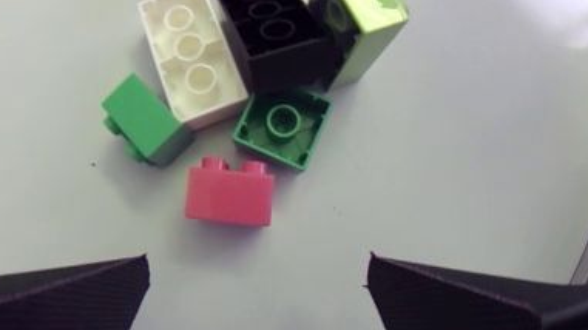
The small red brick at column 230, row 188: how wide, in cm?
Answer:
2.0 centimetres
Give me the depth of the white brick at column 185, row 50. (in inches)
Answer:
5.5 inches
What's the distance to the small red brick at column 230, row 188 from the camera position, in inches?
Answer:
5.0 inches
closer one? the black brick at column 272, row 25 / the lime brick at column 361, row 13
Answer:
The lime brick
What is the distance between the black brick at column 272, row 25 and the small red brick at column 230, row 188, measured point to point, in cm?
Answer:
6.4 centimetres
